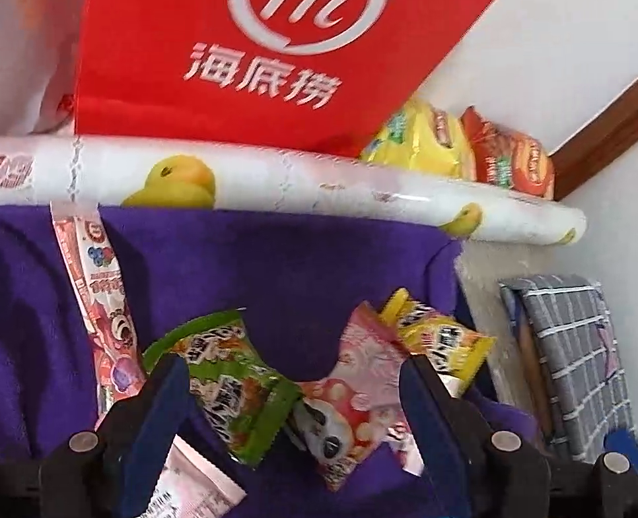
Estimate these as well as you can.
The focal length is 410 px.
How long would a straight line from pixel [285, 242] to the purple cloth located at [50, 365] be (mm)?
approx. 163 mm
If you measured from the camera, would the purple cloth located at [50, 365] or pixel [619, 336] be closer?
the purple cloth located at [50, 365]
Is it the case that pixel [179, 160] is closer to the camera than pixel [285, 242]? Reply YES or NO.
YES
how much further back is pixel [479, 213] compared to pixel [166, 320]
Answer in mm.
approx. 127 mm
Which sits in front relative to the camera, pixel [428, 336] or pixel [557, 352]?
pixel [428, 336]
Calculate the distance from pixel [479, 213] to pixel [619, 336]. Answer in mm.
approx. 431 mm
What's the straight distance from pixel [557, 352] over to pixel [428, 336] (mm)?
approx. 183 mm
